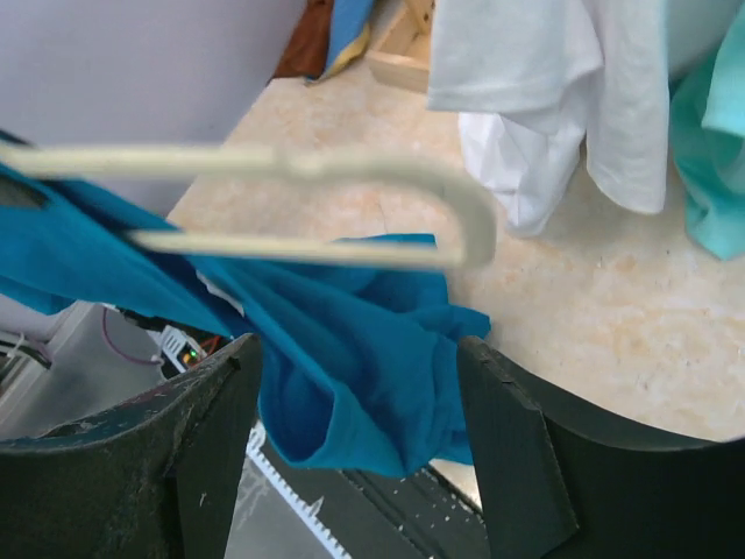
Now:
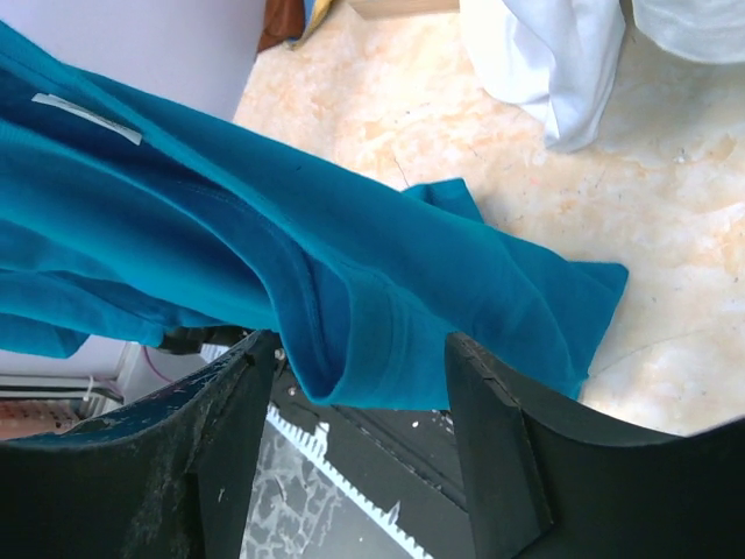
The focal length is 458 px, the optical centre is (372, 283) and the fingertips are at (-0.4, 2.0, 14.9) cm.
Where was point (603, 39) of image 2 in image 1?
[564, 167]
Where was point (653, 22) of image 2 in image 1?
[597, 172]
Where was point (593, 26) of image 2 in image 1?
[559, 156]
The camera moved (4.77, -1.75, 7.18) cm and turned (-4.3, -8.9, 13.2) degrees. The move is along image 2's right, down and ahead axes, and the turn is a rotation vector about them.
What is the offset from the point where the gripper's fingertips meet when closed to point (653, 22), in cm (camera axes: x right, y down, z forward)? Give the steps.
Match in image 1: (597, 172)
Lens distortion: small
Corrected for the turn = (597, 172) rotated by (4.3, 8.9, -13.2) degrees = (660, 59)
Parallax in y = 59 - 22 = 37 px
Pixels from centre = 59 - 283 = -224 px
Depth = (focal length × move down - pixels from centre × move ahead) / parallax = (458 × (-1.75) - (-224) × 7.18) / 37 = (-801.5 - (-1608.32)) / 37 = 806.82 / 37 = 21.8 cm
Right of the camera ≈ 13.6 cm
Down from the camera ≈ -12.6 cm
Offset = (right, down, depth) - fingertips = (13.6, -12.6, 21.8) - (-0.4, 2.0, 14.9) = (14.0, -14.6, 6.9) cm
Between the fingers? no
